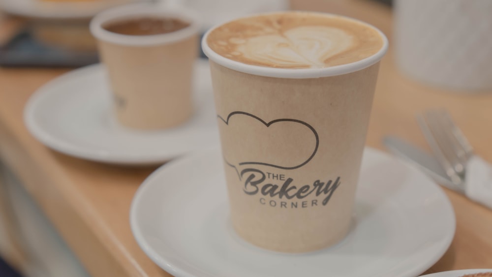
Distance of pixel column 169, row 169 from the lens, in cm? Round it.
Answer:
44 centimeters
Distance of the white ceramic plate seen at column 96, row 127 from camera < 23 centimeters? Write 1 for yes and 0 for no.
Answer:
0
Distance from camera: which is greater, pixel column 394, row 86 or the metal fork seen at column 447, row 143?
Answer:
Pixel column 394, row 86
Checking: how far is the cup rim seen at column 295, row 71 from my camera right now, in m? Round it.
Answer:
0.34 meters
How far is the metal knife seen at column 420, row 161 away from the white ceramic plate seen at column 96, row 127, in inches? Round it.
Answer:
8 inches
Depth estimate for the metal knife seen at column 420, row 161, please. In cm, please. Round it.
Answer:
46 centimeters
